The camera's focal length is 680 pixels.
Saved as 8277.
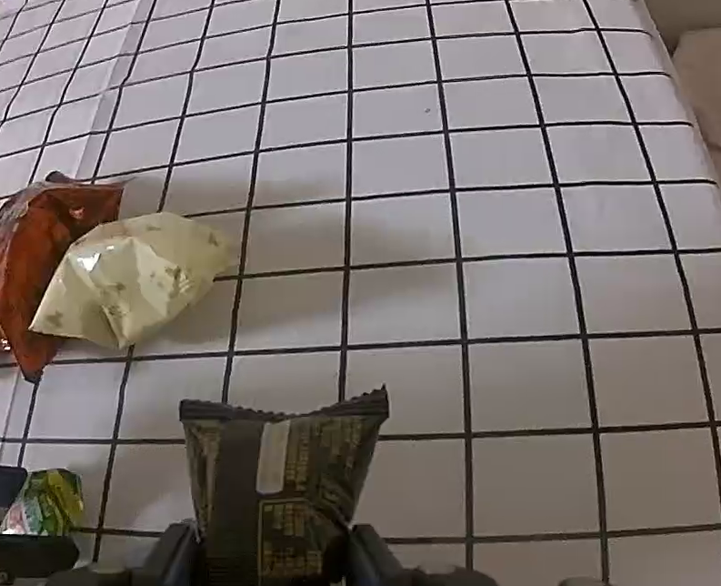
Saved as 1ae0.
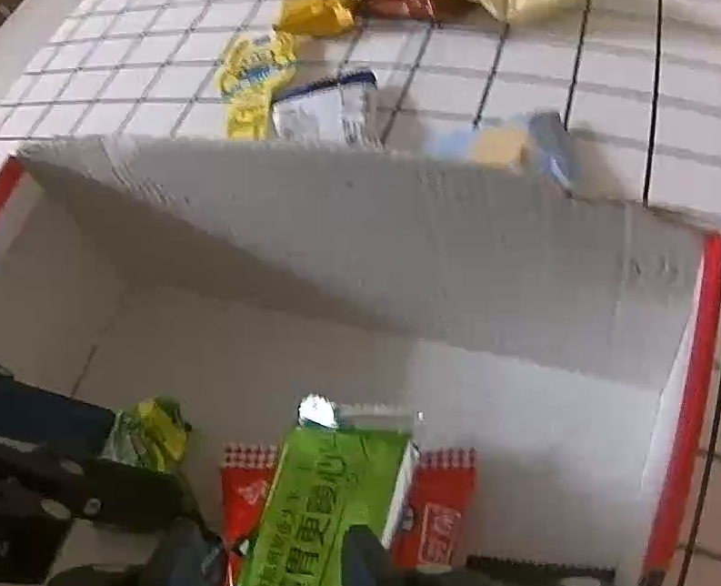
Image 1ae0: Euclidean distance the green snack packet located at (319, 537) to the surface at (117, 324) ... 19 centimetres
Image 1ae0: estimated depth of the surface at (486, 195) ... 20 centimetres
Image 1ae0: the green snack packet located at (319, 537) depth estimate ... 20 centimetres
